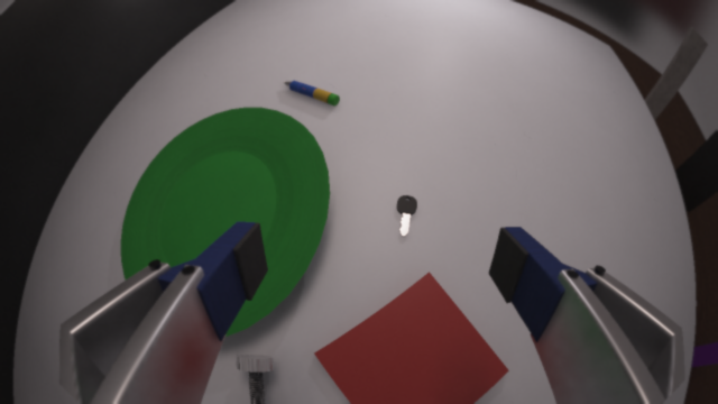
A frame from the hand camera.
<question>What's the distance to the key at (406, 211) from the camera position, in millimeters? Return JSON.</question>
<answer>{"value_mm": 220}</answer>
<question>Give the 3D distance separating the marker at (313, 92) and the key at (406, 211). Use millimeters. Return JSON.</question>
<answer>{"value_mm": 180}</answer>
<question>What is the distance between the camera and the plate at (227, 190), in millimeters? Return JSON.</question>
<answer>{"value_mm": 242}</answer>
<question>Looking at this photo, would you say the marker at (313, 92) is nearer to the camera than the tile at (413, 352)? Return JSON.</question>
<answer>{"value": false}</answer>
